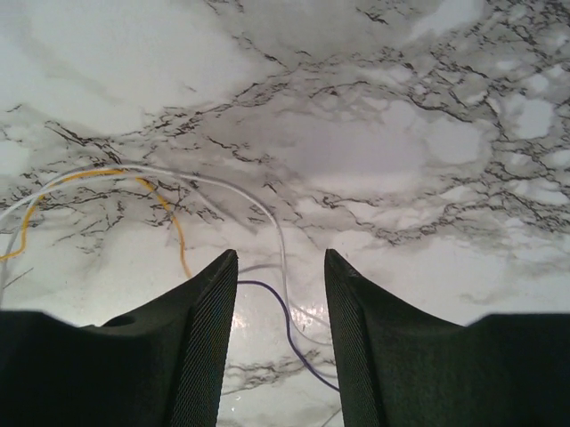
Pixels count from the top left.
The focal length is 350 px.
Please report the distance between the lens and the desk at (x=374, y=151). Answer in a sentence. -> Looking through the camera, the desk at (x=374, y=151) is about 18.7 centimeters away.
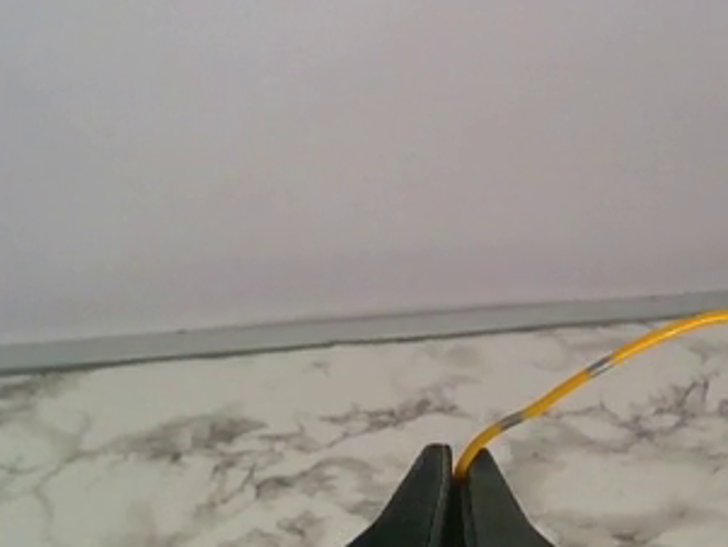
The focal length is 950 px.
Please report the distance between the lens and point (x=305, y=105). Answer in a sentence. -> Looking through the camera, point (x=305, y=105) is about 62.9 centimeters away.
